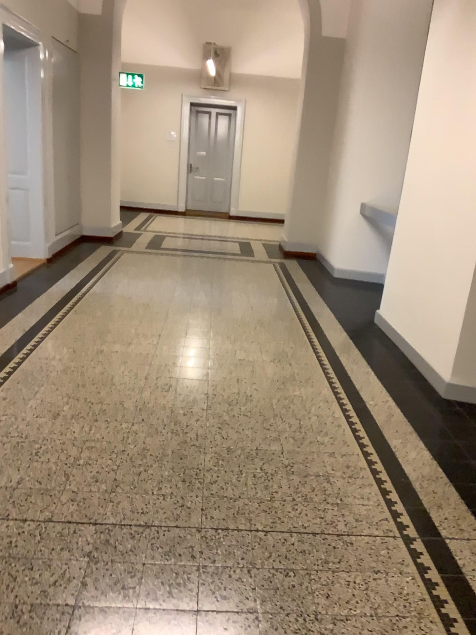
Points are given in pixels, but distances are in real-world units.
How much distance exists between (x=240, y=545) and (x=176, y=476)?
1.69 feet

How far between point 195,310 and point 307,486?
8.73ft

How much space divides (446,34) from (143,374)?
3189mm

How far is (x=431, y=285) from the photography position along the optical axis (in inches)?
152

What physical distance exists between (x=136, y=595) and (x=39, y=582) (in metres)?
0.34

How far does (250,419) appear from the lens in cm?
303

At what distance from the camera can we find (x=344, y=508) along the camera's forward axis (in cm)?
232

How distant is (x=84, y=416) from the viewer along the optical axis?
9.44 ft

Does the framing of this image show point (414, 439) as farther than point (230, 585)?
Yes

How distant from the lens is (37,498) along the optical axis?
2.22 meters

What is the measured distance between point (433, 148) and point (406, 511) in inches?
106

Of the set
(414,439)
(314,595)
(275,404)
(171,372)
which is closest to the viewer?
(314,595)

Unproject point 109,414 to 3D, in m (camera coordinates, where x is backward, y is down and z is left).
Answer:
(-2.92, 0.54, 0.72)

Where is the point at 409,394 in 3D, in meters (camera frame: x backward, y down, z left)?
(-3.47, 0.52, -1.11)

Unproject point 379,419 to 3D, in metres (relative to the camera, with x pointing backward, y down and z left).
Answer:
(-3.13, 0.61, -0.83)

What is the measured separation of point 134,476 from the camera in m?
2.41

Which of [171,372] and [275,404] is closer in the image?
[275,404]

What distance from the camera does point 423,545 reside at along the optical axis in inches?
83.6

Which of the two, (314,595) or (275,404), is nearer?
(314,595)

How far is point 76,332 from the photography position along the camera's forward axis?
409 centimetres

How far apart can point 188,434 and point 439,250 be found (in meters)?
2.22

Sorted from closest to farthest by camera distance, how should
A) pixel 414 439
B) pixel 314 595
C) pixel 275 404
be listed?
1. pixel 314 595
2. pixel 414 439
3. pixel 275 404

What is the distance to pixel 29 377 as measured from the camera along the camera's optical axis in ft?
10.8
